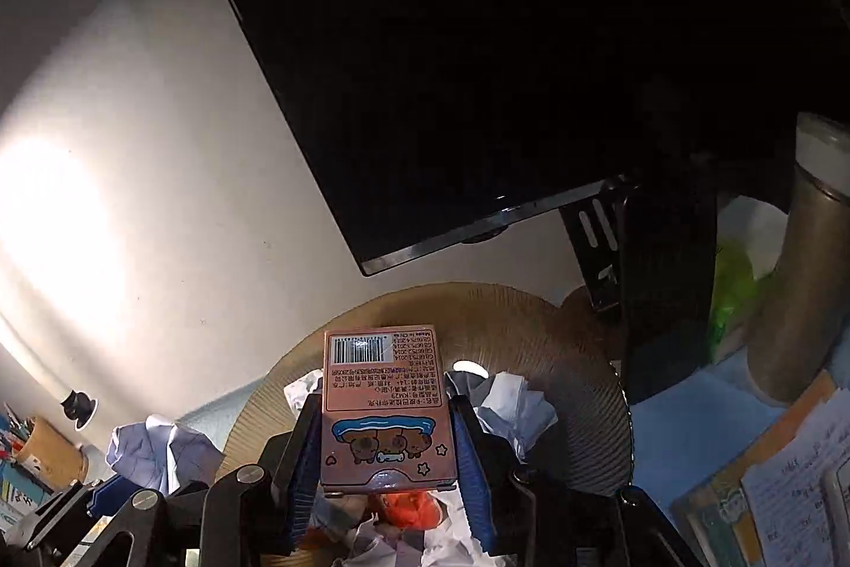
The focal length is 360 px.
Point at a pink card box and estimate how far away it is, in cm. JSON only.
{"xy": [386, 407], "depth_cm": 11.0}
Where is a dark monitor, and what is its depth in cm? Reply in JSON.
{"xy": [468, 72], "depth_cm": 11.2}
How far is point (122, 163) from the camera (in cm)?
21.2
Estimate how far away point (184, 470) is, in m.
0.149
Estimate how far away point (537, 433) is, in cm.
19.6
